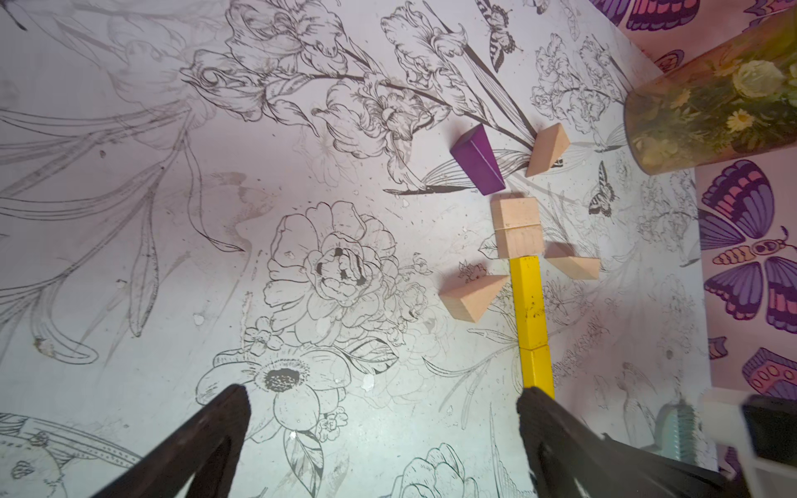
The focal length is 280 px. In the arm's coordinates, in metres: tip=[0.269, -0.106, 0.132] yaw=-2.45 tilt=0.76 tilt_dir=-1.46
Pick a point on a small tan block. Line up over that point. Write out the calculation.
Small tan block: at (552, 142)
Where the gripper would land: (306, 341)
Gap right in the picture ≈ 0.265 m
Gap up in the picture ≈ 0.193 m
Picture right, in the arm's axes = (cos(yaw), sin(yaw)) = (cos(-2.45), sin(-2.45)) = (-0.770, -0.638)
Picture up, in the arm's axes = (-sin(yaw), cos(yaw)) = (0.638, -0.770)
Move = gap right × picture right + gap up × picture up = 0.265 × (-0.770, -0.638) + 0.193 × (0.638, -0.770) = (-0.081, -0.318) m
Target = tip + move = (0.269, -0.106) + (-0.081, -0.318) = (0.188, -0.424) m
Distance to move = √((-0.081)² + (-0.318)²) = 0.328 m
Already lined up (within 0.02 m)? 0.328 ≥ 0.02, so no
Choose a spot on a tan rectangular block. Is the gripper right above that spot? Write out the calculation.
Tan rectangular block: at (519, 242)
Where the gripper would land: (306, 341)
Gap right in the picture ≈ 0.215 m
Gap up in the picture ≈ 0.081 m
Picture right, in the arm's axes = (cos(yaw), sin(yaw)) = (cos(-2.45), sin(-2.45)) = (-0.770, -0.638)
Picture up, in the arm's axes = (-sin(yaw), cos(yaw)) = (0.638, -0.770)
Move = gap right × picture right + gap up × picture up = 0.215 × (-0.770, -0.638) + 0.081 × (0.638, -0.770) = (-0.114, -0.200) m
Target = tip + move = (0.269, -0.106) + (-0.114, -0.200) = (0.155, -0.306) m
Distance to move = √((-0.114)² + (-0.200)²) = 0.230 m
Lined up (within 0.02 m)? 0.230 ≥ 0.02, so no
